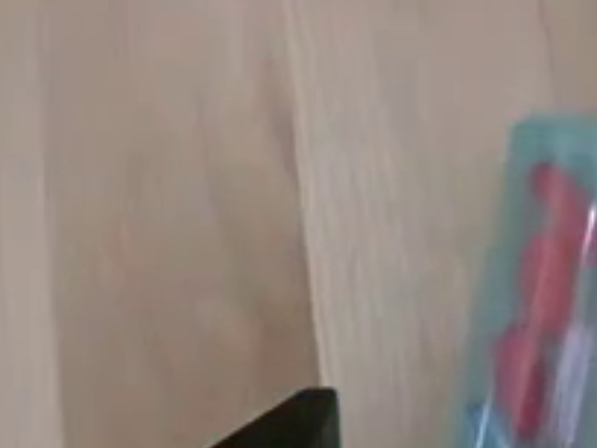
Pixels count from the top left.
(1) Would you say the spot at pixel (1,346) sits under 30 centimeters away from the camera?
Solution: Yes
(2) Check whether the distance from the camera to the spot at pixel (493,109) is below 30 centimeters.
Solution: Yes
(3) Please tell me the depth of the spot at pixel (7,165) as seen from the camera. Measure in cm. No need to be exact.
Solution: About 19 centimeters from the camera.
